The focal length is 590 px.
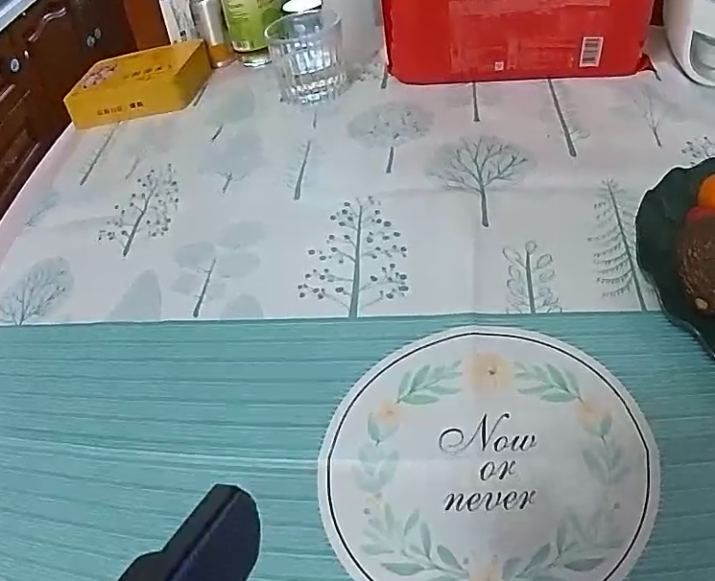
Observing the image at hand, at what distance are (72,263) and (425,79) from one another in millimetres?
411

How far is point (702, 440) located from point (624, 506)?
0.230 feet

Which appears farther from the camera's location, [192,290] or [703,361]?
[192,290]

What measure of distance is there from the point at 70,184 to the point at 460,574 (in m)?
0.586

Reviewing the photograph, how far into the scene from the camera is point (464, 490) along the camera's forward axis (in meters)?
0.326

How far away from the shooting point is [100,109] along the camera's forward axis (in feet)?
2.276

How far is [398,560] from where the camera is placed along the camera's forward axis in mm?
305

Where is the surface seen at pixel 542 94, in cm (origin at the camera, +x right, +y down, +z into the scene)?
(18.8, -21.2, 58.1)

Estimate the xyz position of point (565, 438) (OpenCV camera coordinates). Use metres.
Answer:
(0.124, 0.090, 0.332)

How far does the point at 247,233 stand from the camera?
0.506m

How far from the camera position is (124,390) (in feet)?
1.376

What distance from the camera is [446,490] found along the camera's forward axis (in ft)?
1.075

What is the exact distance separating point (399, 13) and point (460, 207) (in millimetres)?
228

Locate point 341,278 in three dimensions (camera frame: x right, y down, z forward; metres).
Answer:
(-0.013, -0.009, 0.451)

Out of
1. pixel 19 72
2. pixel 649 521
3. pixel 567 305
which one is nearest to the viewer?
pixel 649 521

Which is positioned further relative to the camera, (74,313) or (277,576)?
(74,313)

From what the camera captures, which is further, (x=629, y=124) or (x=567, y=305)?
(x=629, y=124)

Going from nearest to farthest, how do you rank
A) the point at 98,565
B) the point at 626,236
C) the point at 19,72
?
the point at 98,565 → the point at 626,236 → the point at 19,72

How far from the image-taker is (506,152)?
521 mm

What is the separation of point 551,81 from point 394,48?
0.175m

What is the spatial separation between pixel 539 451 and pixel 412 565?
10.3cm

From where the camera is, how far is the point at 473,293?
42.0 cm

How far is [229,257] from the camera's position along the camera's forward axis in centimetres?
48.9
